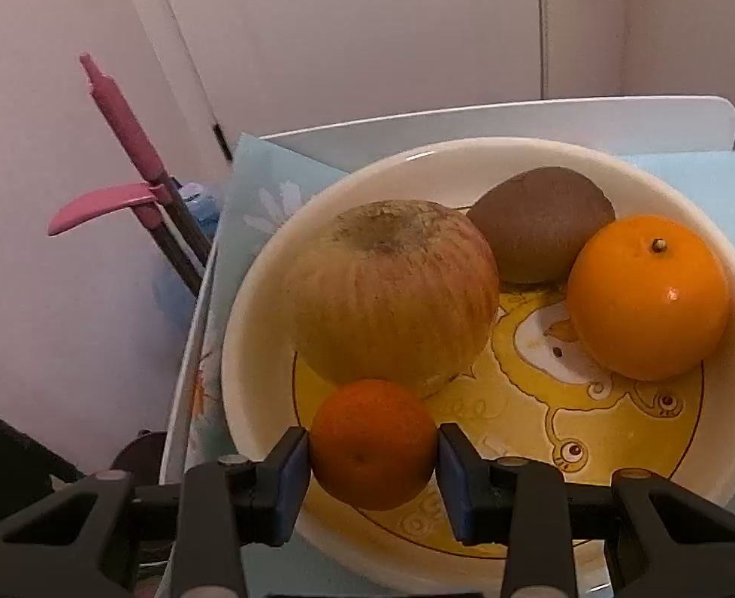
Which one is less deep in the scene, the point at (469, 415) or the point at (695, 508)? point at (695, 508)
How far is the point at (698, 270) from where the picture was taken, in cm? 16.7
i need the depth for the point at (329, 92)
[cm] 121.1
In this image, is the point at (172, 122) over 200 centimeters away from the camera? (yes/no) No
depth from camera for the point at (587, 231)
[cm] 21.2
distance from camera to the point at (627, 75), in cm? 110.3
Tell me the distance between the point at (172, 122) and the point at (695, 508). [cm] 128.5
